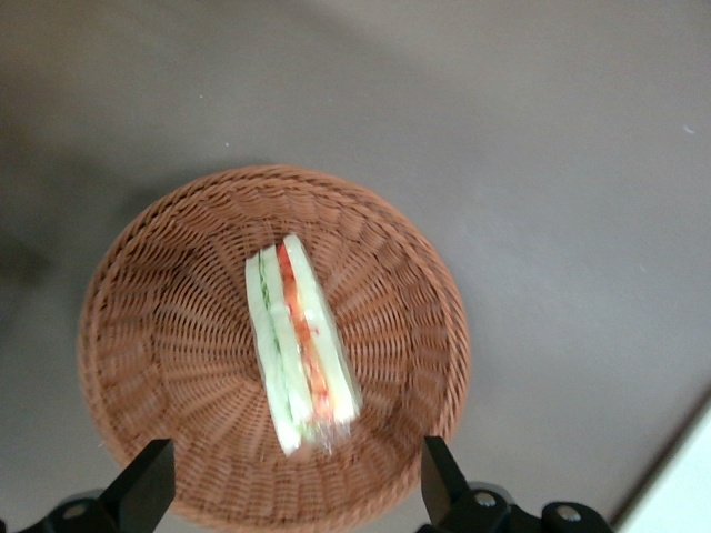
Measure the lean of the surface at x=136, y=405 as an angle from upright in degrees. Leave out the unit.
36
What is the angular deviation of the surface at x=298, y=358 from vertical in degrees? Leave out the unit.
49
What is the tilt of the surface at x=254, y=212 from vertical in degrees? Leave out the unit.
29
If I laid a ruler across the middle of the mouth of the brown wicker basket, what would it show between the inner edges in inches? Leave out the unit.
10.6
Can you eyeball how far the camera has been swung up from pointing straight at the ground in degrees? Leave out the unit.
7
